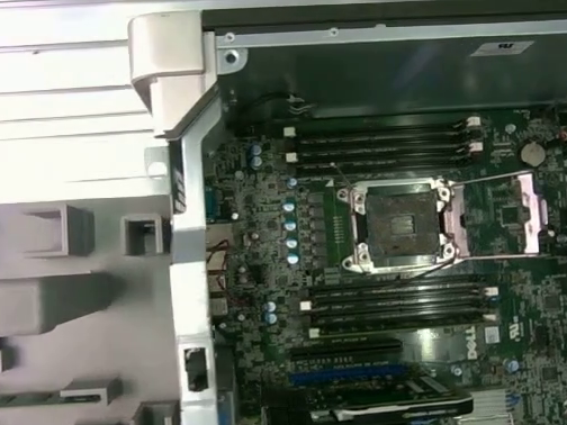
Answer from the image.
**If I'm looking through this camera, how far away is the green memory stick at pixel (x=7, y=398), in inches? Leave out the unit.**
13.0

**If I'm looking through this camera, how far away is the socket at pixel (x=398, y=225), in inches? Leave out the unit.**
14.5

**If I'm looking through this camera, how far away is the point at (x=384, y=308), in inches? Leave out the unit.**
14.2

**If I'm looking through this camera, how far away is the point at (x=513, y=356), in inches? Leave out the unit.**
14.5

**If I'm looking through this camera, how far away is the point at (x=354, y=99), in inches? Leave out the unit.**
13.4

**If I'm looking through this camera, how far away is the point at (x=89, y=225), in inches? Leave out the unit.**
14.0

